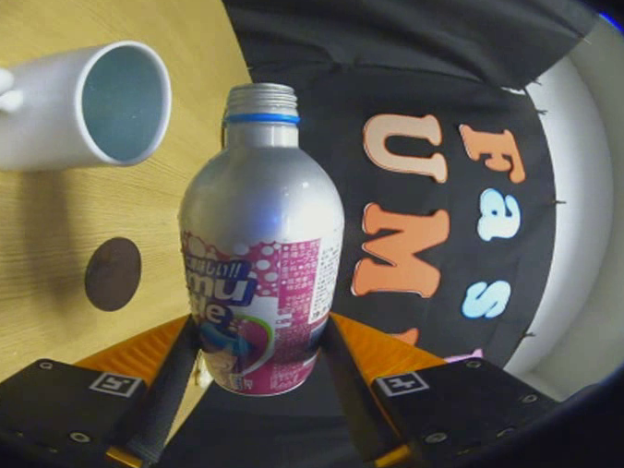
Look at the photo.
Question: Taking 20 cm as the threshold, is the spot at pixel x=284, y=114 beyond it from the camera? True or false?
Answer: False.

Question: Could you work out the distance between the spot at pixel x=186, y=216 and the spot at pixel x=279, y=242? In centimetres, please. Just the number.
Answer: 3.6

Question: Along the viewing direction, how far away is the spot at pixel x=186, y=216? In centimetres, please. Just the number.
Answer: 10.3

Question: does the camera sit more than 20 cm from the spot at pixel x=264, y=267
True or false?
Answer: False.

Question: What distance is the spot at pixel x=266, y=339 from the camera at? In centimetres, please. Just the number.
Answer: 11.6

